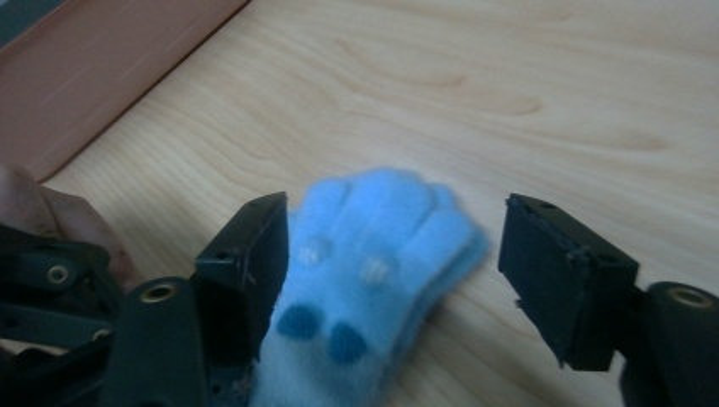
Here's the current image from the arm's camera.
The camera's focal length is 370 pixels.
Give the depth of point (x=412, y=80) relative to the camera.
Answer:
Roughly 206 mm
Give the depth of point (x=706, y=211) relative to the camera.
Answer:
Roughly 129 mm
Give the depth of point (x=46, y=250) relative to the camera.
Answer:
Roughly 89 mm
